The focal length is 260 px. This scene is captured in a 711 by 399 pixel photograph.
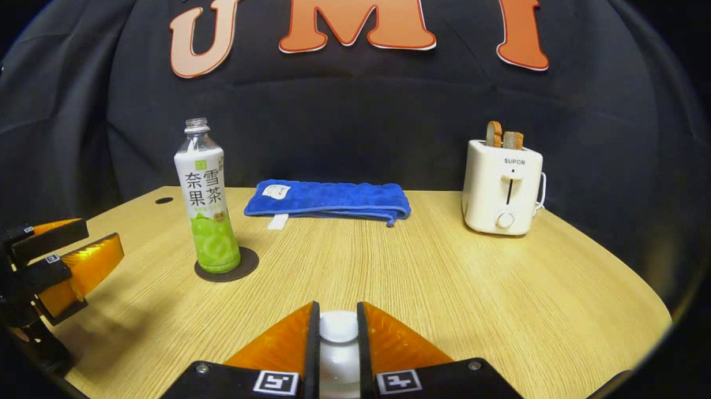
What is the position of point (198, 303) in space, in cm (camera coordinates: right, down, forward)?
(-16.9, 13.2, 21.9)

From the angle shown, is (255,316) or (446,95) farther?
(446,95)

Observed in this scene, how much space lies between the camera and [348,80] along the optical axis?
541 millimetres

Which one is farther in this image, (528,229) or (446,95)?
(446,95)

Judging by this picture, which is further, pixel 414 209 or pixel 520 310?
pixel 414 209

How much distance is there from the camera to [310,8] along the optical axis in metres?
0.454

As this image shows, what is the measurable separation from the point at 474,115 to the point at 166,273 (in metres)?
0.710

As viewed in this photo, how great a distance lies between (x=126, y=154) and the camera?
1.712 feet

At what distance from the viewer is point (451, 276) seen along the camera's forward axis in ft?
0.962

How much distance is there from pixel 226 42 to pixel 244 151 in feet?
1.183

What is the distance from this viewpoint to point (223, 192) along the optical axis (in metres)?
0.266

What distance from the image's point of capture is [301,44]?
0.502m

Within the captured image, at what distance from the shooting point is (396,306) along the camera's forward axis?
24.2 cm

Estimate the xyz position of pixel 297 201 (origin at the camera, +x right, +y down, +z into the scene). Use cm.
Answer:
(-11.9, 0.5, 51.3)

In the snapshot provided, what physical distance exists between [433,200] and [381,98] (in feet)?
0.987

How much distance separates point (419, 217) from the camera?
497mm

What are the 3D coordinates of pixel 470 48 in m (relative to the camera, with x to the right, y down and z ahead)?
(0.292, -0.413, 0.472)

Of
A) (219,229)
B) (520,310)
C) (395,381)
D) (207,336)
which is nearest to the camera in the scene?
(395,381)

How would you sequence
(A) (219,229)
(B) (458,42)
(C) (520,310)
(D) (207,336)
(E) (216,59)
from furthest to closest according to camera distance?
(E) (216,59) → (B) (458,42) → (A) (219,229) → (C) (520,310) → (D) (207,336)

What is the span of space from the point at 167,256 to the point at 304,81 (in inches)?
20.43

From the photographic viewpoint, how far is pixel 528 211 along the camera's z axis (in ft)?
1.199

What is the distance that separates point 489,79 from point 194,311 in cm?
74.9

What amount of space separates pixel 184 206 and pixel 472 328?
617 mm
